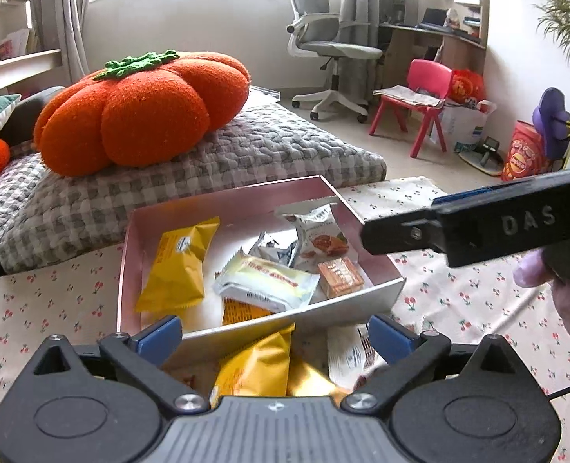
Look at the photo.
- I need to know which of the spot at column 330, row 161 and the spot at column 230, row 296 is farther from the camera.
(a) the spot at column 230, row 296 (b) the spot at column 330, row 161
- b
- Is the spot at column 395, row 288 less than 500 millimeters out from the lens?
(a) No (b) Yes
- b
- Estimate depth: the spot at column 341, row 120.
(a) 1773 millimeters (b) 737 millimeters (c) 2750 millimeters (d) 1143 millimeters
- a
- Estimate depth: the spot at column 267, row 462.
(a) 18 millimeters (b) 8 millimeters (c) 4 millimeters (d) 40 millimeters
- d
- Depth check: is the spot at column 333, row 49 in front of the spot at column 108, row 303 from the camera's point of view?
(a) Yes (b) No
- b
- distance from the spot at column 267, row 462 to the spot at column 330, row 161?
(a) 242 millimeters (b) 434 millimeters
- b
